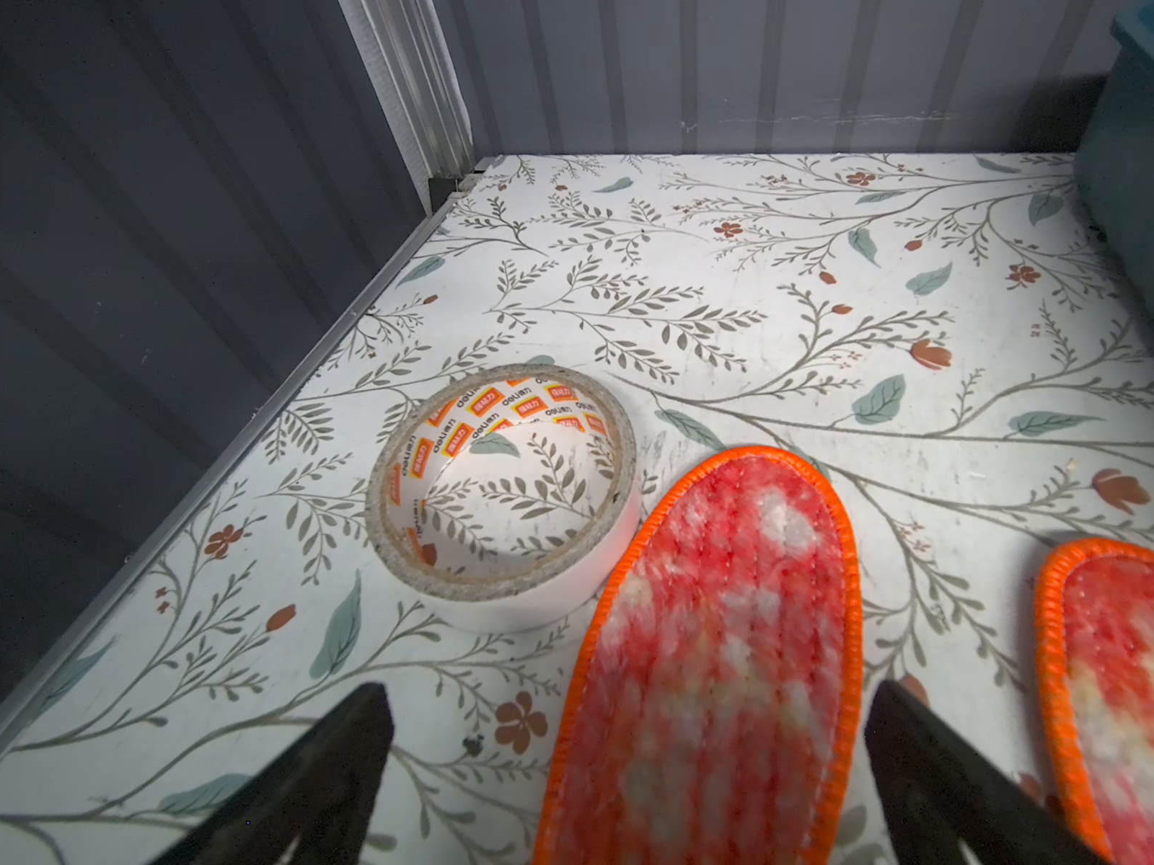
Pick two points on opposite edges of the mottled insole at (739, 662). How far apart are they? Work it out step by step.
Actual span: about 7.2 cm
Opposite edges: (580, 658), (844, 666)
Span in the image = sqrt((844 - 580)^2 + (666 - 658)^2) = 264 px
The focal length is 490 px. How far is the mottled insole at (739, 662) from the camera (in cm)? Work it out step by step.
Distance = focal length * actual span / span in the image = 490 * 7.2 / 264 = 13.4 cm
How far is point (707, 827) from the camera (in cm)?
11.4
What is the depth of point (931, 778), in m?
0.075
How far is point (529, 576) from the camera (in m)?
0.137
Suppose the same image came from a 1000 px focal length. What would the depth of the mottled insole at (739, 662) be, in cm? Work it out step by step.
Distance = focal length * actual span / span in the image = 1000 * 7.2 / 264 = 27.3 cm
